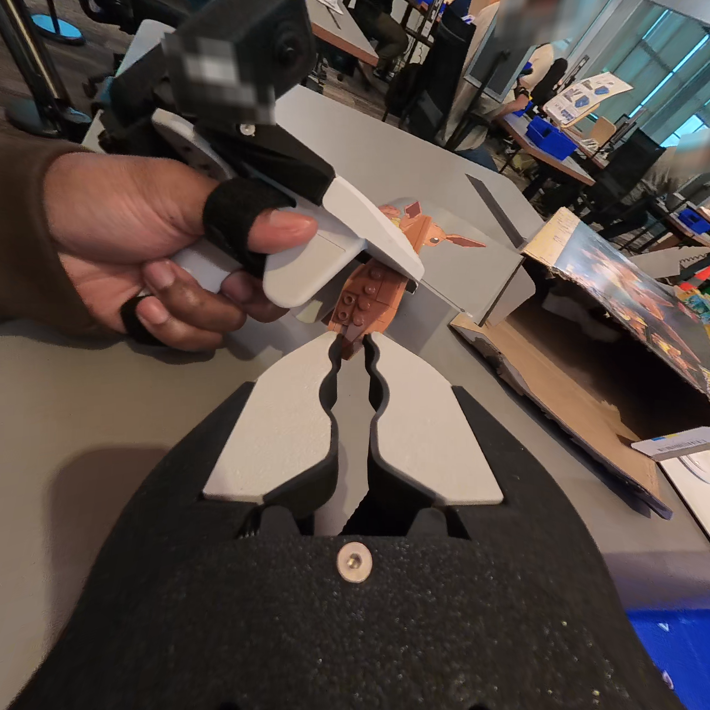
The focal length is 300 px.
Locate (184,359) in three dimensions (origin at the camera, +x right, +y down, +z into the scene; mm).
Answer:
(-106, 3, 185)

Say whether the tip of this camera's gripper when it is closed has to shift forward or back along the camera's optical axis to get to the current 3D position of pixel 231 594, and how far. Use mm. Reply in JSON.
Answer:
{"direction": "back", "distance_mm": 99}

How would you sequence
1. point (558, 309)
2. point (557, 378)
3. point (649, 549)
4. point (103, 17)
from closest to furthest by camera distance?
point (649, 549), point (557, 378), point (558, 309), point (103, 17)

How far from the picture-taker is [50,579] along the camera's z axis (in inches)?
4.62

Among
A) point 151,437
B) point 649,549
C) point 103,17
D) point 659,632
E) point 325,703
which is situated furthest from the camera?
point 103,17

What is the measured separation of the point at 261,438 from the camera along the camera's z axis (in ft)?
0.25

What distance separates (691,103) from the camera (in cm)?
447.3

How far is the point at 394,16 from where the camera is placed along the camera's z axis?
3.81 m

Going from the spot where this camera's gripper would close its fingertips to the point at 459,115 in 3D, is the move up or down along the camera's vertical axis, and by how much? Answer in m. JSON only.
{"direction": "up", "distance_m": 1.463}

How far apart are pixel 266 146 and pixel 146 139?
79 mm

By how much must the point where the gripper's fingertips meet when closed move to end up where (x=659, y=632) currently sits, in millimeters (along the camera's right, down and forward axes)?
(217, 207, 68)

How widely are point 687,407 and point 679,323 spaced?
0.13 meters

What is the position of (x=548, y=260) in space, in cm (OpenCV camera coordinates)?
(20.2, -9.8, 31.0)

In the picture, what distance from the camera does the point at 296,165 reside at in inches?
4.69

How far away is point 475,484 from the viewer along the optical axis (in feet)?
0.22

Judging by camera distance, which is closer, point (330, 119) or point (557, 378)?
point (557, 378)

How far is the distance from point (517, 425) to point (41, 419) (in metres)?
0.33

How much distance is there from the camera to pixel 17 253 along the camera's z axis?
120 mm

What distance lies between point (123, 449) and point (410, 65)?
4395 mm

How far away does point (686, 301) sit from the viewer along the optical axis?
1.24m

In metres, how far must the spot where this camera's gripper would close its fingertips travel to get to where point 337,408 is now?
0.08

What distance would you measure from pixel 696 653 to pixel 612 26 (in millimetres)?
8125

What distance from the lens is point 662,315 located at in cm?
36.9

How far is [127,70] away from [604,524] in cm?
43.9

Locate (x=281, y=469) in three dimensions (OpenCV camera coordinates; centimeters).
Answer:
(-1.7, 2.6, 6.9)

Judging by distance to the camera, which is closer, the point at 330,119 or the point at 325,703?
the point at 325,703

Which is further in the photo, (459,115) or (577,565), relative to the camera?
(459,115)
